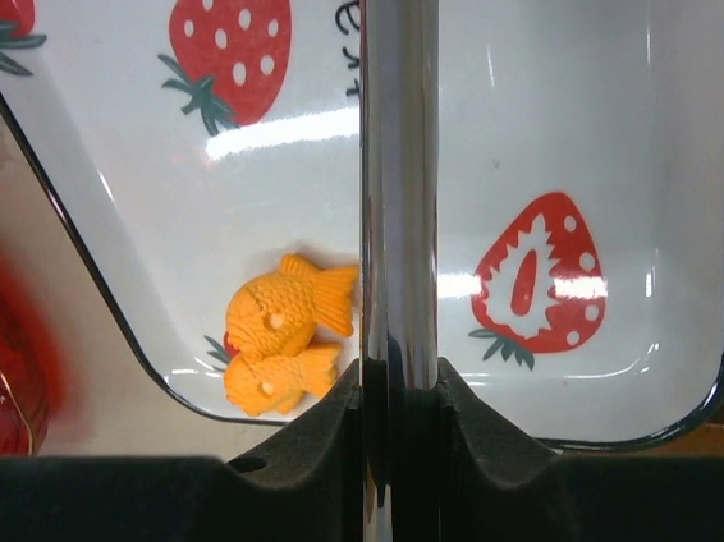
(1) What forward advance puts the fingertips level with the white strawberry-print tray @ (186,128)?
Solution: Approximately 3.8 in
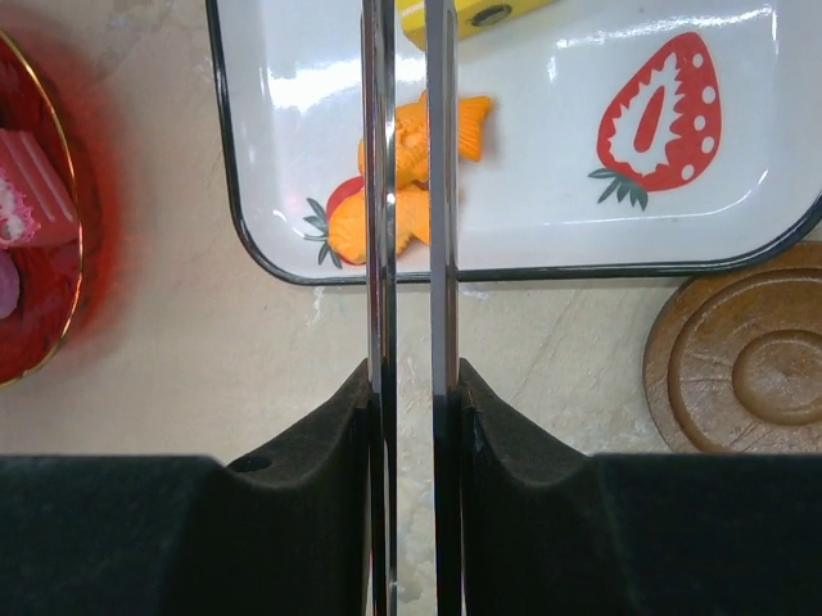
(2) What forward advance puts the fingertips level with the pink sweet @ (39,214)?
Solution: Approximately 5.8 in
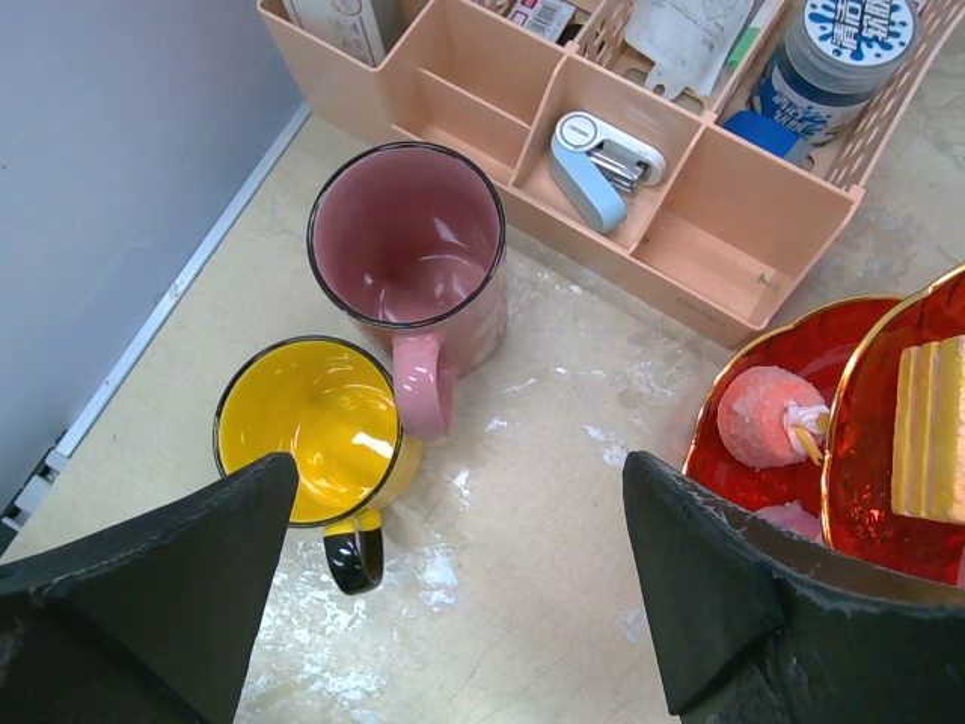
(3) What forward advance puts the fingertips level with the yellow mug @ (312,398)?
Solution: Approximately 5.3 in
